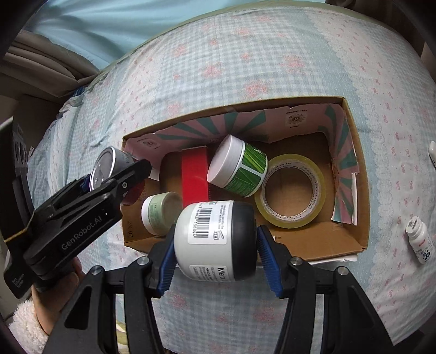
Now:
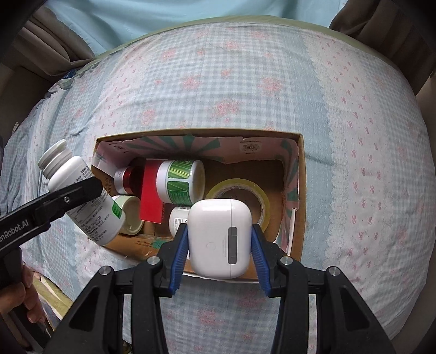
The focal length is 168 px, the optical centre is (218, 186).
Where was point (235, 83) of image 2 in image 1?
[258, 65]
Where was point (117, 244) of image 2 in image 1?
hidden
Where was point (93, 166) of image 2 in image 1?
hidden
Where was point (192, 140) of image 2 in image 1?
[235, 117]
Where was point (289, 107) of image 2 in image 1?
[316, 81]
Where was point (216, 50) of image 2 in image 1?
[228, 38]
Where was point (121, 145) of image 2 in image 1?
[151, 139]
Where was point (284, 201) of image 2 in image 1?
[335, 173]
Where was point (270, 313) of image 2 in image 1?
hidden
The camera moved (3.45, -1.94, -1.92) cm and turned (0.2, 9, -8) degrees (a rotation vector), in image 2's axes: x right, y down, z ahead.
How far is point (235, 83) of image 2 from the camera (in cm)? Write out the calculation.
Match in image 1: (258, 65)
Lens distortion: too large to triangulate
Depth by eye ≈ 28.7 cm
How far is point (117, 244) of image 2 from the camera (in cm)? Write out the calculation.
Match in image 1: hidden, so can't triangulate
Depth by eye ≈ 20.8 cm
